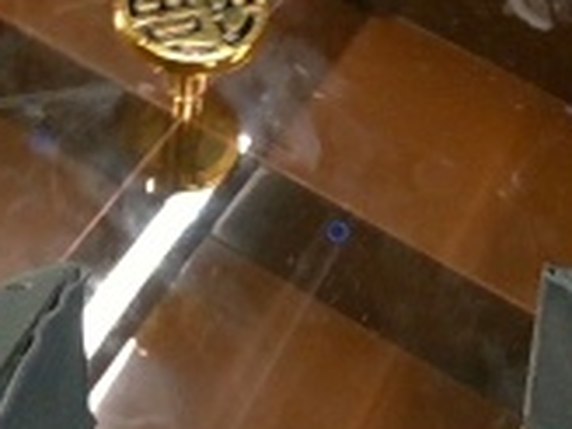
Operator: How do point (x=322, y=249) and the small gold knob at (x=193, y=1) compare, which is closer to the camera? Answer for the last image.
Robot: the small gold knob at (x=193, y=1)
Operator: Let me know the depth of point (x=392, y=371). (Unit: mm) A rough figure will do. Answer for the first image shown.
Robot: 223 mm
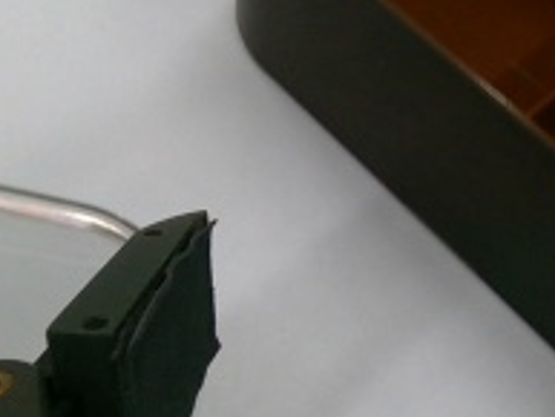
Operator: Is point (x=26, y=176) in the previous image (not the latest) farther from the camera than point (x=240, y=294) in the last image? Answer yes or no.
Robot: yes
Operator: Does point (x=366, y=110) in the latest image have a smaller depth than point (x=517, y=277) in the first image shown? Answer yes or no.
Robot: yes
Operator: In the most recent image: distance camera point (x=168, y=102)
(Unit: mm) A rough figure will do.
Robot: 213 mm
